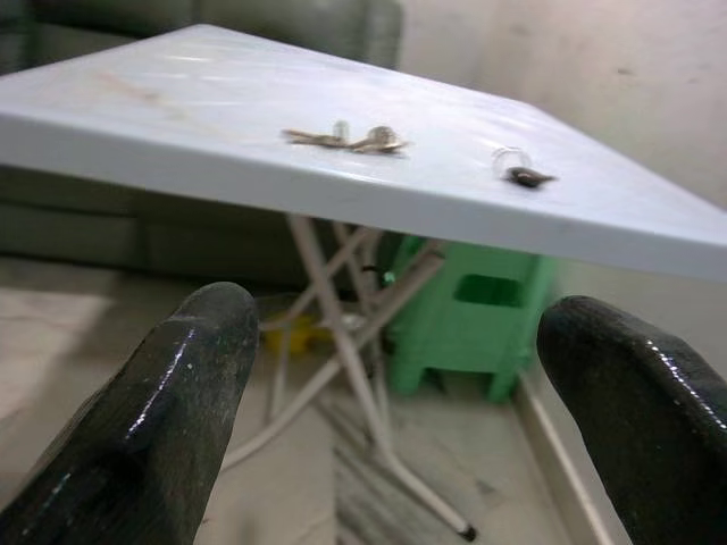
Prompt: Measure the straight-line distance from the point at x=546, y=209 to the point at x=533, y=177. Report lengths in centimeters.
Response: The point at x=546, y=209 and the point at x=533, y=177 are 7 cm apart.

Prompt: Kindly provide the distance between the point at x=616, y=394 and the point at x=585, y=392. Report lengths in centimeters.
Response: The point at x=616, y=394 and the point at x=585, y=392 are 1 cm apart.

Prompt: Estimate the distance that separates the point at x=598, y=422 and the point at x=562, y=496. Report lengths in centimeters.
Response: The direct distance between the point at x=598, y=422 and the point at x=562, y=496 works out to 108 cm.

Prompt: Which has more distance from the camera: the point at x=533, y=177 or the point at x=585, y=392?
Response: Between the point at x=585, y=392 and the point at x=533, y=177, the one lying at greater depth is the point at x=533, y=177.

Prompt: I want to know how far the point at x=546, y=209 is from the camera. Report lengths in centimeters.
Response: The distance from the camera to the point at x=546, y=209 is 41 cm.

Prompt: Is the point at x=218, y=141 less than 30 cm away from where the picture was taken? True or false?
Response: False

